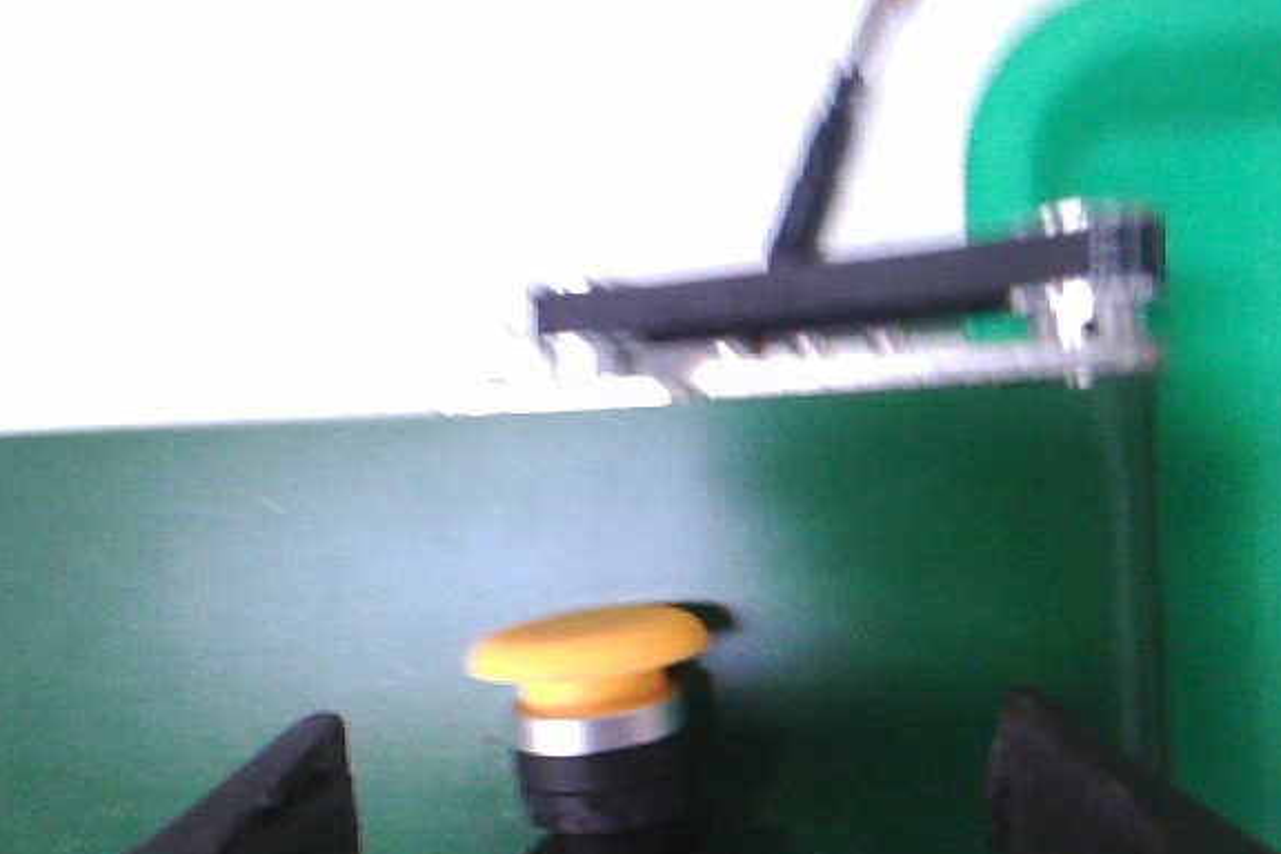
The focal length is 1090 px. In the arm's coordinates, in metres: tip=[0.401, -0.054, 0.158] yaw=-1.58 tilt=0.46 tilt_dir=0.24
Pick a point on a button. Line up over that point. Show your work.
Button: pixel (606, 837)
Where the gripper would land: (742, 705)
Gap right in the picture ~ -0.020 m
Gap up in the picture ~ -0.017 m
Picture right, in the arm's axes = (cos(yaw), sin(yaw)) = (cos(-1.58), sin(-1.58)) = (-0.009, -1.000)
Picture up, in the arm's axes = (-sin(yaw), cos(yaw)) = (1.000, -0.009)
Move = gap right * picture right + gap up * picture up = -0.020 * (-0.009, -1.000) + (-0.017) * (1.000, -0.009) = (-0.017, 0.020) m
New position = tip + move = (0.401, -0.054) + (-0.017, 0.020) = (0.384, -0.034) m
Length of the move = sqrt((-0.017)**2 + 0.020**2) = 0.026 m
Lined up before the move (within 0.02 m)? 0.026 >= 0.02, so no
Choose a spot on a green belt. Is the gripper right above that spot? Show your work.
Green belt: pixel (227, 581)
Where the gripper would land: (742, 705)
Gap right in the picture ~ -0.092 m
Gap up in the picture ~ 0.024 m
Picture right, in the arm's axes = (cos(yaw), sin(yaw)) = (cos(-1.58), sin(-1.58)) = (-0.009, -1.000)
Picture up, in the arm's axes = (-sin(yaw), cos(yaw)) = (1.000, -0.009)
Move = gap right * picture right + gap up * picture up = -0.092 * (-0.009, -1.000) + 0.024 * (1.000, -0.009) = (0.025, 0.092) m
New position = tip + move = (0.401, -0.054) + (0.025, 0.092) = (0.426, 0.038) m
Length of the move = sqrt(0.025**2 + 0.092**2) = 0.095 m
Lined up (within 0.02 m)? 0.095 >= 0.02, so no
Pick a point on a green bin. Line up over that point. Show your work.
Green bin: pixel (1250, 247)
Where the gripper would land: (742, 705)
Gap right in the picture ~ 0.108 m
Gap up in the picture ~ 0.090 m
Picture right, in the arm's axes = (cos(yaw), sin(yaw)) = (cos(-1.58), sin(-1.58)) = (-0.009, -1.000)
Picture up, in the arm's axes = (-sin(yaw), cos(yaw)) = (1.000, -0.009)
Move = gap right * picture right + gap up * picture up = 0.108 * (-0.009, -1.000) + 0.090 * (1.000, -0.009) = (0.089, -0.109) m
New position = tip + move = (0.401, -0.054) + (0.089, -0.109) = (0.490, -0.163) m
Length of the move = sqrt(0.089**2 + (-0.109)**2) = 0.141 m
Lined up before the move (within 0.02 m)? 0.141 >= 0.02, so no
